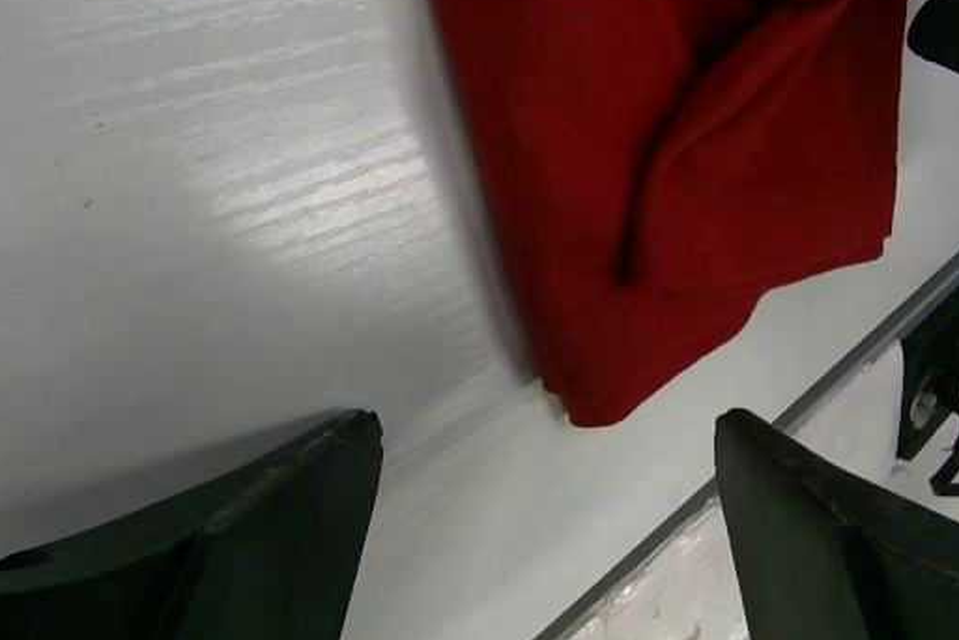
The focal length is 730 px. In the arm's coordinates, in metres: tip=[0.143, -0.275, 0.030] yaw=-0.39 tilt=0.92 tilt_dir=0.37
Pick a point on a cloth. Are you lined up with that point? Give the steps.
Cloth: at (677, 51)
Spot straight below the gripper: (464, 388)
Gap right in the picture ≈ 0.050 m
Gap up in the picture ≈ 0.073 m
Picture right, in the arm's axes = (cos(yaw), sin(yaw)) = (cos(-0.39), sin(-0.39)) = (0.925, -0.380)
Picture up, in the arm's axes = (-sin(yaw), cos(yaw)) = (0.380, 0.925)
Move = gap right × picture right + gap up × picture up = 0.050 × (0.925, -0.380) + 0.073 × (0.380, 0.925) = (0.074, 0.049) m
New position = tip + move = (0.143, -0.275) + (0.074, 0.049) = (0.217, -0.226) m
Length of the move = √(0.074² + 0.049²) = 0.089 m
Lined up (within 0.02 m)? 0.089 ≥ 0.02, so no
